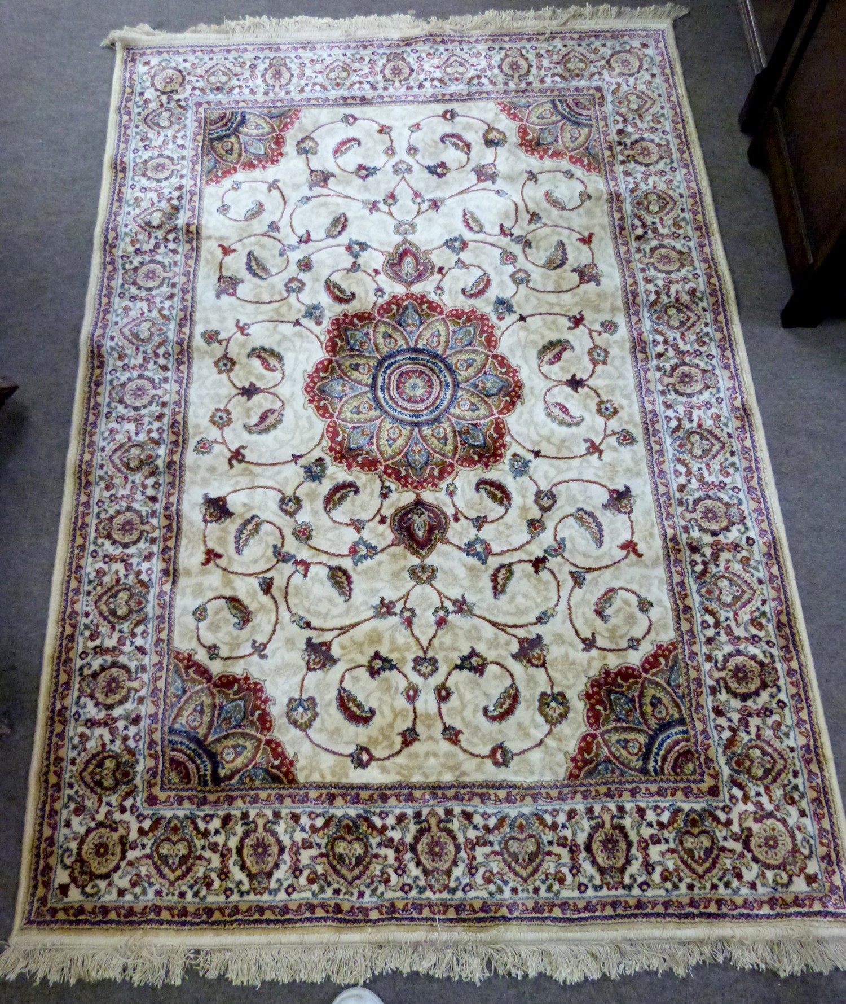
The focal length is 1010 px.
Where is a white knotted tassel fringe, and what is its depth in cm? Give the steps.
Pixel: (404, 24)
Edges: (104, 44), (686, 12)
Size in the image = √((686 − 104)² + (44 − 12)²) = 583 px
Physical size ≈ 160.0 cm
Distance from the camera = focal length × physical size / size in the image = 1010 × 160.0 / 583 = 277.2 cm
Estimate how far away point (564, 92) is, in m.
2.713
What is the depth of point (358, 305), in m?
2.486
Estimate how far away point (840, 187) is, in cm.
222.6
